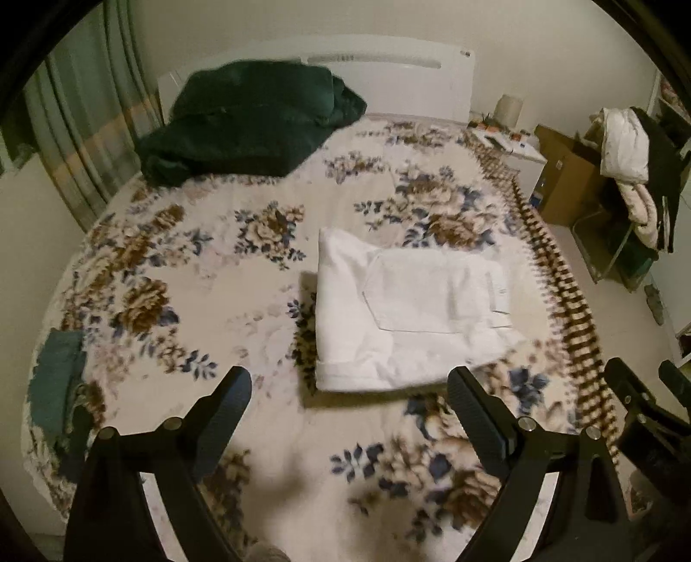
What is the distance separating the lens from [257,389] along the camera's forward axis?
1.318 ft

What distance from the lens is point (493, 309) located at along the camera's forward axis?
347 millimetres

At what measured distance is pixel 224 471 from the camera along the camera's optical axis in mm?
317

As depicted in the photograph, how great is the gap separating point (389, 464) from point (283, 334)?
288 millimetres

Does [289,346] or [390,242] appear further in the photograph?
[390,242]

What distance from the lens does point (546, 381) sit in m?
0.385

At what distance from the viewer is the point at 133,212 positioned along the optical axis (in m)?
0.681

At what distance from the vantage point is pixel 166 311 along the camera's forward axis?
47.8cm

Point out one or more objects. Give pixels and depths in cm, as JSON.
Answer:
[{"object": "bed", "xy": [182, 268], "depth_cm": 54.3}, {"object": "dark green cover", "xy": [251, 126], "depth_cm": 74.1}]

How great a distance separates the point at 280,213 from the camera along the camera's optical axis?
2.128 ft

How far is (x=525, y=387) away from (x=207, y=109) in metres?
1.280

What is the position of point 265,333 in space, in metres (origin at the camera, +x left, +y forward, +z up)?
(0.152, 0.461, -0.076)

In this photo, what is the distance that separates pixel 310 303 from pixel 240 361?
0.172 metres

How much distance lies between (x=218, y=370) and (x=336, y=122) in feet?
3.427

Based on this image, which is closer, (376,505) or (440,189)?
(376,505)

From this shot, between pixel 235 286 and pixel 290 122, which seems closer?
pixel 235 286

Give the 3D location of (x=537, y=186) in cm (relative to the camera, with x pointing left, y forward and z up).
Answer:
(-123.7, 127.9, 69.0)

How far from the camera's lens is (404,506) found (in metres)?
0.296
